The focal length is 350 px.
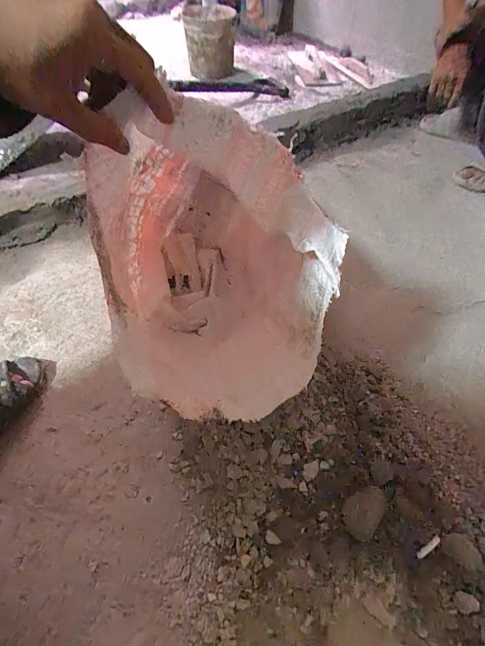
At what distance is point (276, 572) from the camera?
1.369ft

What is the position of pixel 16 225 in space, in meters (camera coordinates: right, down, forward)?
(-0.505, -0.218, 0.793)

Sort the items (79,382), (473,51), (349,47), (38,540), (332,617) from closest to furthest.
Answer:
1. (332,617)
2. (38,540)
3. (79,382)
4. (473,51)
5. (349,47)

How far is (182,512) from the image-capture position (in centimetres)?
47.5

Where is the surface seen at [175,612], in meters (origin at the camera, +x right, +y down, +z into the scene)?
(-0.078, 0.339, 0.413)

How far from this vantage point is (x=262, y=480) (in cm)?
47.3

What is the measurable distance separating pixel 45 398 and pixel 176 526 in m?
0.293

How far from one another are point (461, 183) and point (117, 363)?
95.4 cm

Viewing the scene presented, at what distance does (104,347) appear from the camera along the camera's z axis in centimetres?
63.7

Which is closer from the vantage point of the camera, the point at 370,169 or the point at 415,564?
the point at 415,564

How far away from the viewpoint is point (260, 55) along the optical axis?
1.675m

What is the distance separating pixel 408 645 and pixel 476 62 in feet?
3.973

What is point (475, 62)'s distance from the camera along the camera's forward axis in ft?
2.943

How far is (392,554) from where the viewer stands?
1.439 ft

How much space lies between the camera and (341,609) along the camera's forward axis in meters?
0.414

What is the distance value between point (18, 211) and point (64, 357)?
40.1cm

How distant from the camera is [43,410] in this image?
0.560 meters

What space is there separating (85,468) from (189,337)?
10.32 inches

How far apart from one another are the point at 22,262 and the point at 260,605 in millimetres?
775

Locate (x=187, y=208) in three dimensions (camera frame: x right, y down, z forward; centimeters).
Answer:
(-11.3, -23.9, 73.5)

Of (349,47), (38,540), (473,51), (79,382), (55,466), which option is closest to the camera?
(38,540)

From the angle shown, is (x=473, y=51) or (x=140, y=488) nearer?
(x=140, y=488)

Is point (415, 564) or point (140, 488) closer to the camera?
point (415, 564)
